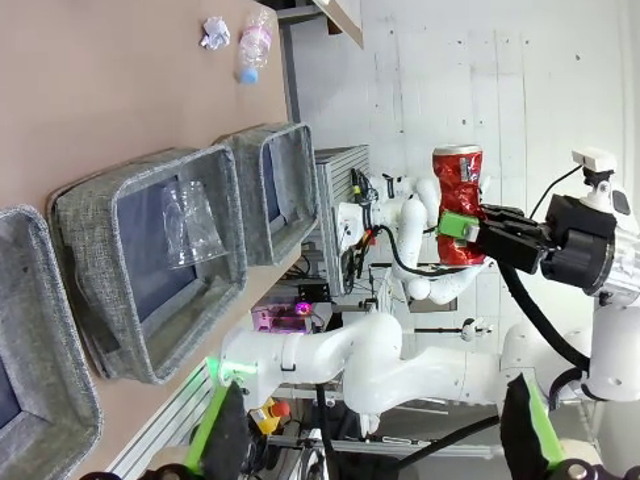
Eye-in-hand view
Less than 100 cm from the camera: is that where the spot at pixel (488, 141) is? no
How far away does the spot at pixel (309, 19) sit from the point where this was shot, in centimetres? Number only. 336
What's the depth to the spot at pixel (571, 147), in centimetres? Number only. 328
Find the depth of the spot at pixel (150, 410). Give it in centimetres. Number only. 58
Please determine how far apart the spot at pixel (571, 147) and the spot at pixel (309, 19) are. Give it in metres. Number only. 2.22
